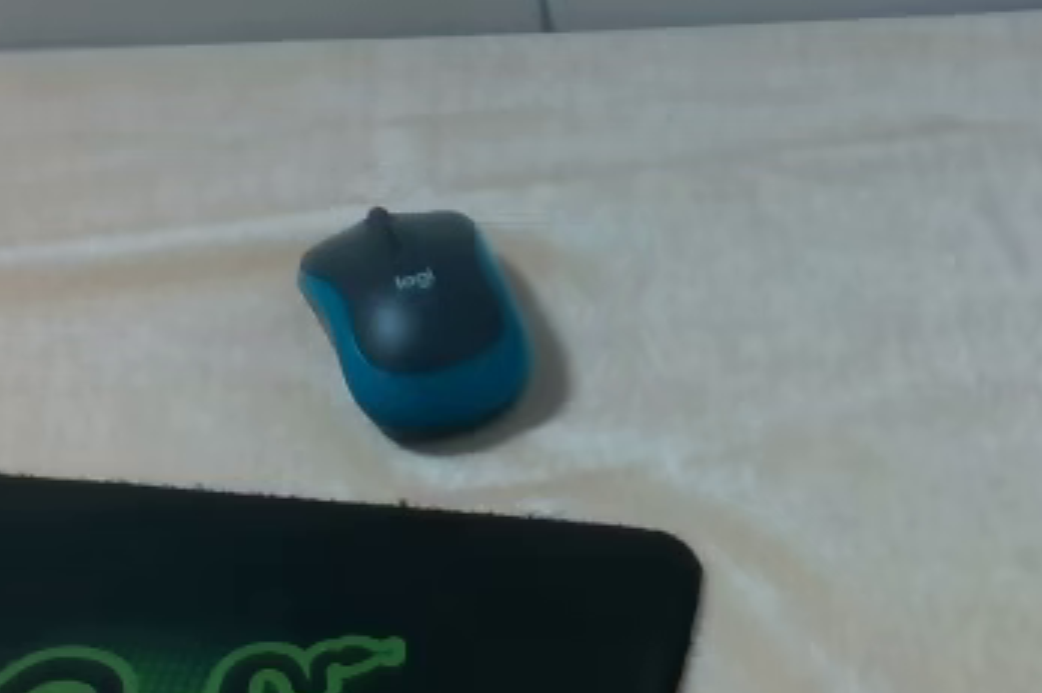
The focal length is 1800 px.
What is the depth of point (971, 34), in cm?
64.9
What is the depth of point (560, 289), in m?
0.57
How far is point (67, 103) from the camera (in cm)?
64.9
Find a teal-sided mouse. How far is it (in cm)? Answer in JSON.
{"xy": [415, 322], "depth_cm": 50.7}
